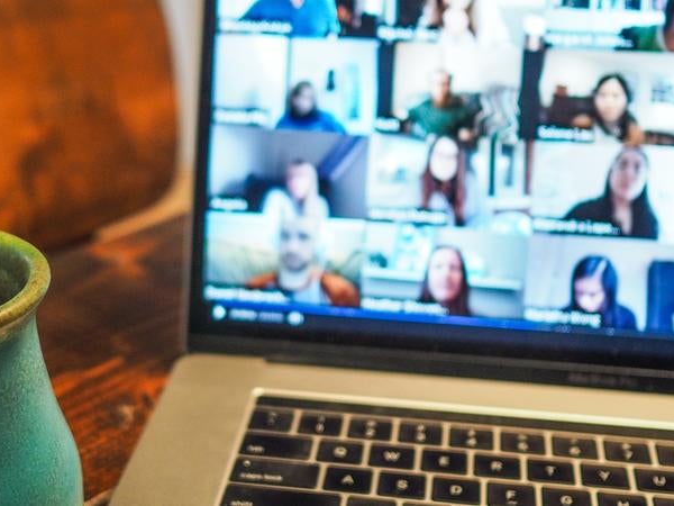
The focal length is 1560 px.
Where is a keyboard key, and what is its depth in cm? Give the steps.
Location: (275, 473)
Edges: (234, 469), (317, 476)
Size in the image = √((317 - 234)² + (476 - 469)²) = 83 px
Actual size ≈ 3.0 cm
Depth = focal length · actual size / size in the image = 1560 · 3.0 / 83 = 56.4 cm
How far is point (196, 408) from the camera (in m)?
0.603
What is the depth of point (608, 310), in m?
0.607
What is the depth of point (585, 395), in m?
0.605
